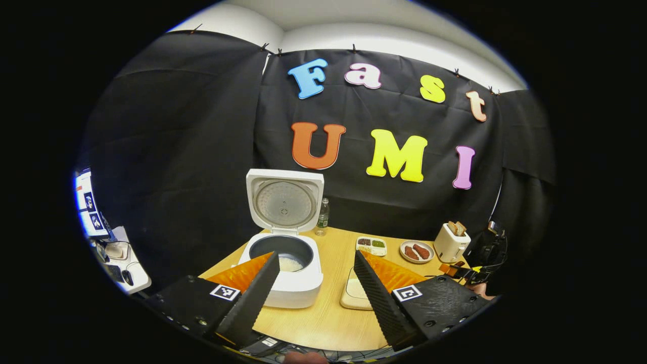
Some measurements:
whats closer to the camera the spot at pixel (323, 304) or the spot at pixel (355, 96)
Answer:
the spot at pixel (323, 304)
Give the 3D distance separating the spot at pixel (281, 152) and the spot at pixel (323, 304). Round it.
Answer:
about 33 inches
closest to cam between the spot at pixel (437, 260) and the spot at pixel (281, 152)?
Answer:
the spot at pixel (437, 260)
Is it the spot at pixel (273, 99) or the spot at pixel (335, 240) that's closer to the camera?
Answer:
the spot at pixel (335, 240)
